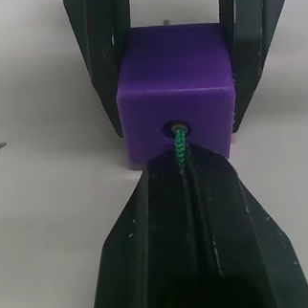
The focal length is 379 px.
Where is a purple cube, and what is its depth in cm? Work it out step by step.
Position in the image: (178, 94)
Edge pixels: (116, 100), (234, 87)
Size in pixels = √((234 − 116)² + (100 − 87)²) = 119 px
Physical size ≈ 2.9 cm
Distance from the camera = focal length × physical size ÷ size in pixels = 379 × 2.9 ÷ 119 = 9.2 cm
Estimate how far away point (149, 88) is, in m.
0.092
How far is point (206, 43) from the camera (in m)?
0.103
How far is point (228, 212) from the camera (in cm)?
6.7
